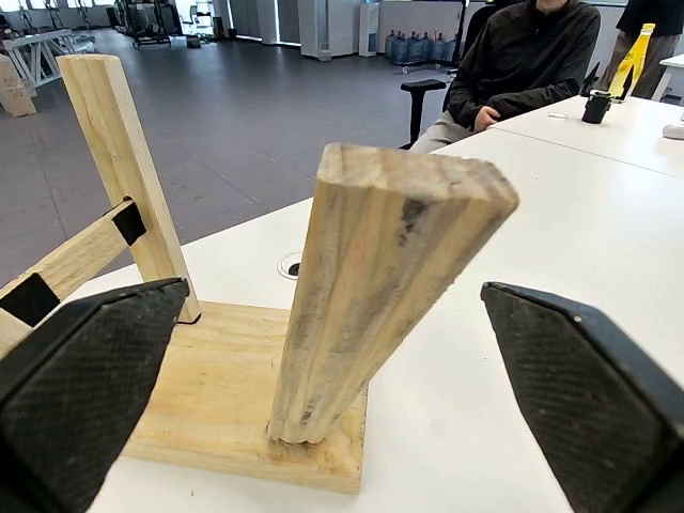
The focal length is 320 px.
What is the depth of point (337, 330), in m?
0.099
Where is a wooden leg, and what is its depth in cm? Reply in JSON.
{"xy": [96, 84], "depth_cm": 17.0}
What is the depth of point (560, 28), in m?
1.066
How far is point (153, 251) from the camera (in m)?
0.203
